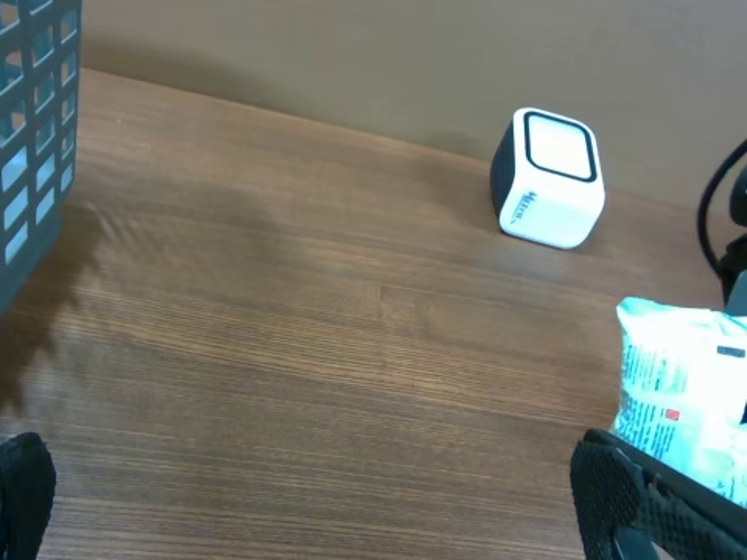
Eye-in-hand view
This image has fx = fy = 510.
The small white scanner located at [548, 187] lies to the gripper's right.
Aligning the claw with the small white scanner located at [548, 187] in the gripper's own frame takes 21cm to the right and 5cm down.
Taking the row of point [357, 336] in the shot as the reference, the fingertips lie below it.
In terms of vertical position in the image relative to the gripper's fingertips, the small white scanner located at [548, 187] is further up.
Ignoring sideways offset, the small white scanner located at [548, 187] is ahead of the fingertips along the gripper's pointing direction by 38cm.
